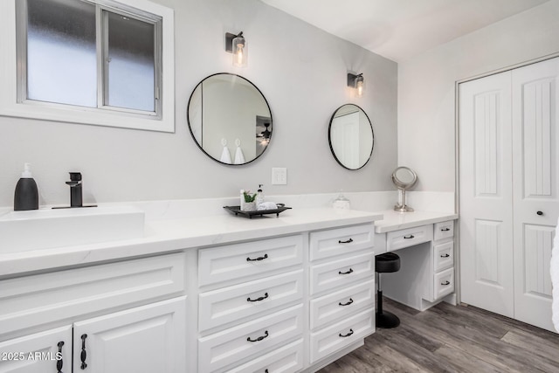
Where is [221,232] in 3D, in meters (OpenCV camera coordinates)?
(-0.25, 0.20, 1.16)

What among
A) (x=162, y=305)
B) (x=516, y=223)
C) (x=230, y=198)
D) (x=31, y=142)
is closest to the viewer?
(x=162, y=305)

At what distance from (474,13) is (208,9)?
2.04m

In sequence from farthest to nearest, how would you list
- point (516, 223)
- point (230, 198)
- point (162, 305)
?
point (516, 223), point (230, 198), point (162, 305)

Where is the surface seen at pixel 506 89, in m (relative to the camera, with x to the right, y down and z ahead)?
(1.86, -0.79, 2.18)

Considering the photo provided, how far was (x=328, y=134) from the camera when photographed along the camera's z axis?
231cm

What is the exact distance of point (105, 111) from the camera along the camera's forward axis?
143 cm

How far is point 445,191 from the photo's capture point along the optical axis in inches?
100

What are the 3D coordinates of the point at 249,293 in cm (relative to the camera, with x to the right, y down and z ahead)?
(-14, 50, 125)

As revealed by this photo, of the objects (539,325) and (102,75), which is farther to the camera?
(539,325)

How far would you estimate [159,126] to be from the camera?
1557 mm

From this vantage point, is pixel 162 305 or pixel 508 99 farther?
pixel 508 99

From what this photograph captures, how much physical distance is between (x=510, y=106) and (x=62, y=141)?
3.09 metres

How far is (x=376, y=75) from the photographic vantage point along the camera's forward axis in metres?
2.72

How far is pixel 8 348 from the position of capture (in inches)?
31.4

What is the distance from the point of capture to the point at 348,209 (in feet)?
7.14

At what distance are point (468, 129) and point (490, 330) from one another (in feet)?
5.44

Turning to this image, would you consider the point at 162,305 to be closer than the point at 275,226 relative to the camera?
Yes

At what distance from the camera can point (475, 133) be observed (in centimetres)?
237

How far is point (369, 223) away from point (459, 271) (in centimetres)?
142

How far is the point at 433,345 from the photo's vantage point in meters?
1.85

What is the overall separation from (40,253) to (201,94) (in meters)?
1.21

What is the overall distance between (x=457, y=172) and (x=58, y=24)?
307cm
